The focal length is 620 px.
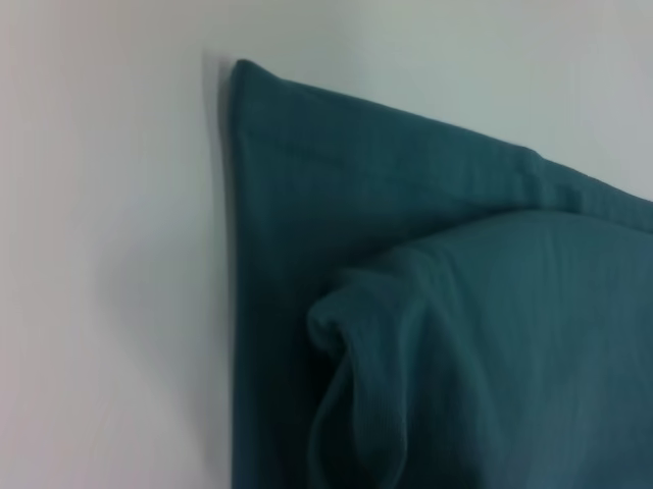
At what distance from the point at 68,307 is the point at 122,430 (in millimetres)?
35

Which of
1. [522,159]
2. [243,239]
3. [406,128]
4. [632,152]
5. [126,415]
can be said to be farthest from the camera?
[632,152]

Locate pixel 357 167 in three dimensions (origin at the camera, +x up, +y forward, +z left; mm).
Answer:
(30, 228, -14)

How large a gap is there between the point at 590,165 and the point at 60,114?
0.989ft

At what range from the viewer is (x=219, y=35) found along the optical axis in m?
0.20

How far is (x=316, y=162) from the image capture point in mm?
216

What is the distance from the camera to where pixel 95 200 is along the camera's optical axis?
16.2cm

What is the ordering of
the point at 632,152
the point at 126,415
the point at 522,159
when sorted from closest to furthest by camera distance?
the point at 126,415 < the point at 522,159 < the point at 632,152

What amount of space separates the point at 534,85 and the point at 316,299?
0.645 ft

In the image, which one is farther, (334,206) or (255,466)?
(334,206)

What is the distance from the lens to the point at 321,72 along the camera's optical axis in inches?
8.77

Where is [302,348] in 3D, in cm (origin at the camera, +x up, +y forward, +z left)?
(-3.2, 20.0, 0.6)

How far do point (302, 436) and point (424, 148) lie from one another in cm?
12.7

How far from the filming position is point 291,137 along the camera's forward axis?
0.21 m

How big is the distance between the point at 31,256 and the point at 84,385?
1.35 inches

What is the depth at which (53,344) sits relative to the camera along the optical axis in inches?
5.92

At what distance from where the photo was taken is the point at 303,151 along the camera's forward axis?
0.21 meters

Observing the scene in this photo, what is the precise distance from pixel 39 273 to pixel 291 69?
0.357 ft

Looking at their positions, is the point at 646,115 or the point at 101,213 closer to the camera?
the point at 101,213

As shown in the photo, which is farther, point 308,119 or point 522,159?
point 522,159

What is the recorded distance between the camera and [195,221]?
0.18m

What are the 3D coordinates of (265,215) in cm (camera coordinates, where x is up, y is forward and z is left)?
(1.1, 19.7, 1.7)

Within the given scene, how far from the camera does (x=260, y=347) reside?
190 millimetres
